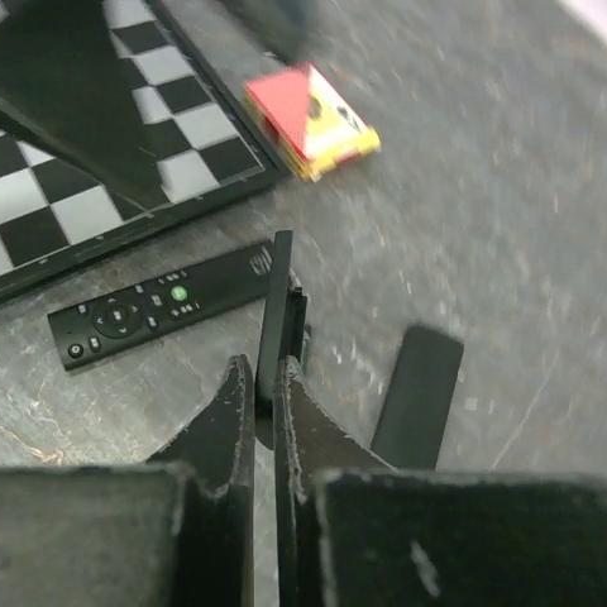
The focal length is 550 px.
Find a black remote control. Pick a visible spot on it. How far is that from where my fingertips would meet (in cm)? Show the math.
Where the fingertips would meet: at (267, 367), depth: about 15.0 cm
Black remote control: at (109, 323), depth: about 32.9 cm
Ahead = object depth - fingertip depth = 32.9 - 15.0 = 17.9 cm
Right of the fingertips: about -9.7 cm
Down from the fingertips: about -0.6 cm
Distance = sqrt(ahead^2 + right^2 + down^2) = sqrt(17.9^2 + (-9.7)^2 + (-0.6)^2) = 20.4 cm
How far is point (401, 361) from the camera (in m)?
0.340
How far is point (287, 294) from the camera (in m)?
0.156
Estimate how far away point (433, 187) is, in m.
0.421
